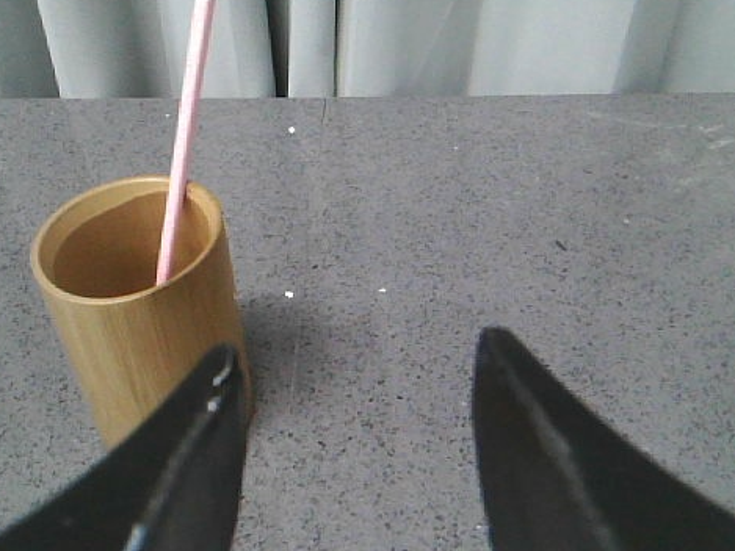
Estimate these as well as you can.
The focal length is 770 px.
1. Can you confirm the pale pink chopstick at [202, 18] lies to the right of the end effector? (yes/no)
no
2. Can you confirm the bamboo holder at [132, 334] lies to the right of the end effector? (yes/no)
no
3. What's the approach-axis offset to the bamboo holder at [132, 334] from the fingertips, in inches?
6.7 inches forward.
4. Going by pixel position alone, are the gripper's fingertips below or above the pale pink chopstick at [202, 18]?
In the shot, the gripper's fingertips are below the pale pink chopstick at [202, 18].
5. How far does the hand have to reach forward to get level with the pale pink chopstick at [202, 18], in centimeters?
I'd say 24.9 centimeters.
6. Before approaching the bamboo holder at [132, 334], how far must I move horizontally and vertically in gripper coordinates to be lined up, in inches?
Move the gripper 3.6 inches left and 3.7 inches down.
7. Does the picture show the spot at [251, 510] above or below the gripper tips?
In the picture, the spot at [251, 510] is below the gripper tips.
